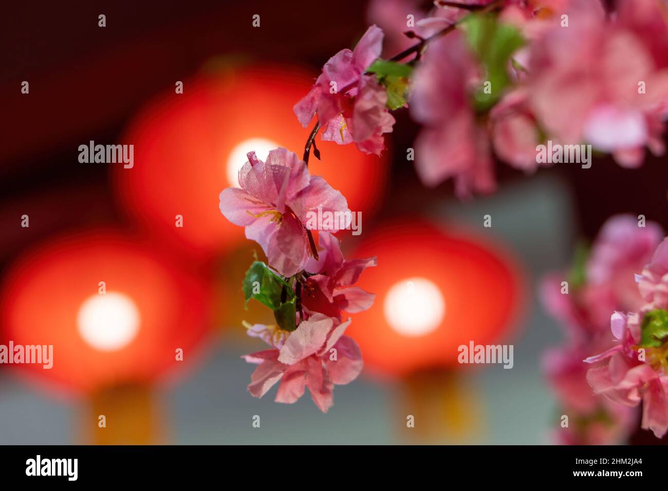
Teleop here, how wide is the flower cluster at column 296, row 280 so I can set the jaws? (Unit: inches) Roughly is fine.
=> 2 in.
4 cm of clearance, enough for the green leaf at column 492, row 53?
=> Yes.
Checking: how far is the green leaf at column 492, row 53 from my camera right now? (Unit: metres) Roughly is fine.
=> 0.37 m.
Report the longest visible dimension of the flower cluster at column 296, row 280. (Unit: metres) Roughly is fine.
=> 0.11 m.
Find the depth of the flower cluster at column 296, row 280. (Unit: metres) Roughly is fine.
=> 0.44 m.
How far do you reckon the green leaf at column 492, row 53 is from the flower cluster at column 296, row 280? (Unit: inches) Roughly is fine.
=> 5 in.
